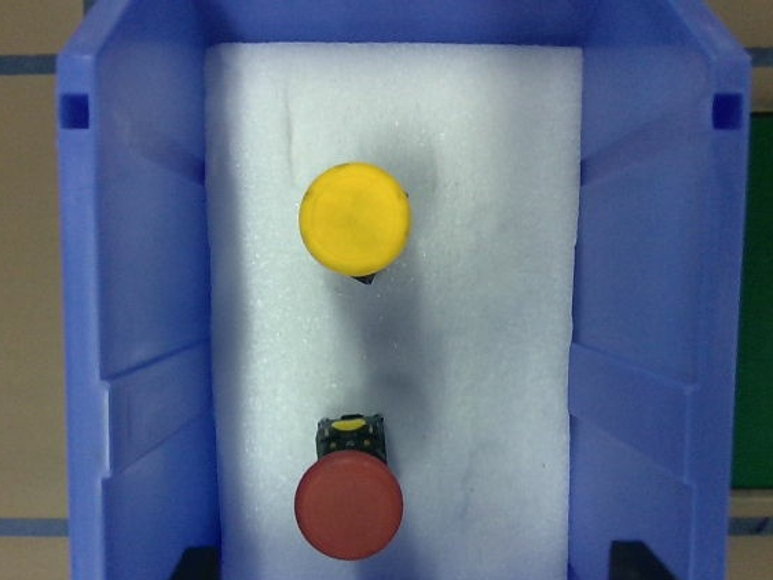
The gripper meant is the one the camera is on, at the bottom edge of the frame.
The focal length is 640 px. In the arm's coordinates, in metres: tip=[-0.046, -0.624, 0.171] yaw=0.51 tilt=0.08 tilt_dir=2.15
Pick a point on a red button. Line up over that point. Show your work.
Red button: at (348, 495)
Where the gripper would land: (397, 487)
Error right in the picture ~ -0.018 m
Error up in the picture ~ -0.001 m
Picture right, in the arm's axes = (cos(yaw), sin(yaw)) = (cos(0.51), sin(0.51)) = (0.873, 0.488)
Picture up, in the arm's axes = (-sin(yaw), cos(yaw)) = (-0.488, 0.873)
Move = error right * picture right + error up * picture up = -0.018 * (0.873, 0.488) + (-0.001) * (-0.488, 0.873) = (-0.015, -0.010) m
New position = tip + move = (-0.046, -0.624) + (-0.015, -0.010) = (-0.061, -0.634) m
Length of the move = sqrt((-0.015)**2 + (-0.010)**2) = 0.018 m
Already lined up (within 0.02 m)? 0.018 < 0.02, so yes
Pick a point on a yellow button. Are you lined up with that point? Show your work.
Yellow button: at (354, 216)
Where the gripper would land: (397, 487)
Error right in the picture ~ -0.014 m
Error up in the picture ~ 0.096 m
Picture right, in the arm's axes = (cos(yaw), sin(yaw)) = (cos(0.51), sin(0.51)) = (0.873, 0.488)
Picture up, in the arm's axes = (-sin(yaw), cos(yaw)) = (-0.488, 0.873)
Move = error right * picture right + error up * picture up = -0.014 * (0.873, 0.488) + 0.096 * (-0.488, 0.873) = (-0.059, 0.077) m
New position = tip + move = (-0.046, -0.624) + (-0.059, 0.077) = (-0.105, -0.547) m
Length of the move = sqrt((-0.059)**2 + 0.077**2) = 0.097 m
Lined up (within 0.02 m)? 0.097 >= 0.02, so no
